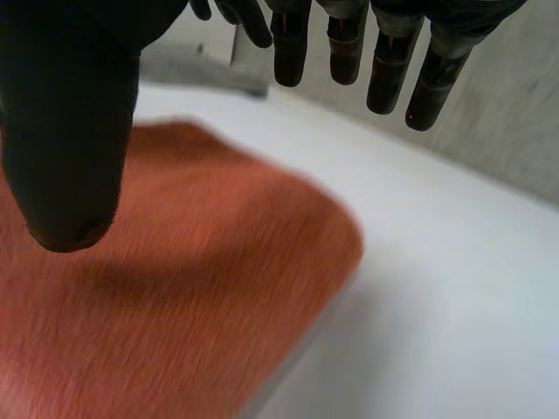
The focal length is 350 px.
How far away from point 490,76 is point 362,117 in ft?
0.76

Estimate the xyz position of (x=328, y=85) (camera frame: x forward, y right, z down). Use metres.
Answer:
(0.739, 0.113, -0.262)

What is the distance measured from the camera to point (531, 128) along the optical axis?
1.693 feet

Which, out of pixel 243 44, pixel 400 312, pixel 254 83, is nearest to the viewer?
pixel 400 312

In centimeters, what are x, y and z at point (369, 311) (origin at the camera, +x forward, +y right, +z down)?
(22.6, 6.1, 6.9)

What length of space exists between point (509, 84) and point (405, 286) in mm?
447

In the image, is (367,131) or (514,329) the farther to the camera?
(367,131)

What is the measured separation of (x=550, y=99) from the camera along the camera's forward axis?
494 millimetres

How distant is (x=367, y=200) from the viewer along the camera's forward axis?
1.255 feet

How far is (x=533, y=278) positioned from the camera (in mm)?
318

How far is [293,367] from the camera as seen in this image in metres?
0.18

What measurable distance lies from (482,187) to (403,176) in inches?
6.40

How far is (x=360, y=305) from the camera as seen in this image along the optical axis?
0.751 feet

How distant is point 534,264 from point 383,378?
0.26 meters

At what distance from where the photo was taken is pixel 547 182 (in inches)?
20.36

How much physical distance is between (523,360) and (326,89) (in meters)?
0.64

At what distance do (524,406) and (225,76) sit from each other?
63.8cm

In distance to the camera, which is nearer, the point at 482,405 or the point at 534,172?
the point at 482,405

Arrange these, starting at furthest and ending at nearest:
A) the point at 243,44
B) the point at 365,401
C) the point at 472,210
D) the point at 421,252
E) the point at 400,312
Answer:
the point at 243,44 → the point at 472,210 → the point at 421,252 → the point at 400,312 → the point at 365,401

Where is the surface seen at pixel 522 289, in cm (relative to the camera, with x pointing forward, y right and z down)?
(29.4, 21.2, 7.1)

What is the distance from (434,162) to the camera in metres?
0.61

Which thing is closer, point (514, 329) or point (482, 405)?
point (482, 405)

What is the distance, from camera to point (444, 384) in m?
0.19
